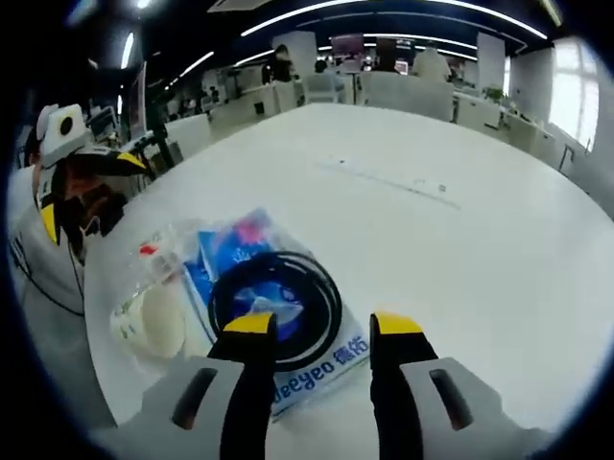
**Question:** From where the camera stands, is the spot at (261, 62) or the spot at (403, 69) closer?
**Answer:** It's the spot at (403, 69).

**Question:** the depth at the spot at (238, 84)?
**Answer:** 4.05 m, roughly.

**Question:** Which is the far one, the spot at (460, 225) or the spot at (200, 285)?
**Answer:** The spot at (460, 225) lies farther out.

